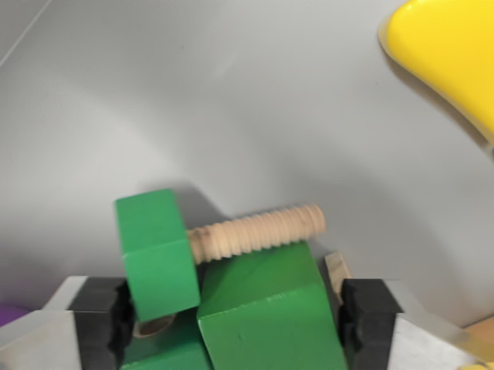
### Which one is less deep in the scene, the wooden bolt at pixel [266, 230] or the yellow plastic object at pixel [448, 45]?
Going with the yellow plastic object.

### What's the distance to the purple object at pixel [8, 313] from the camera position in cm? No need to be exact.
Maybe 12 cm.

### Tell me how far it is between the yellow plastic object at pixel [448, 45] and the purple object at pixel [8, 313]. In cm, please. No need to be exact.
I get 14 cm.

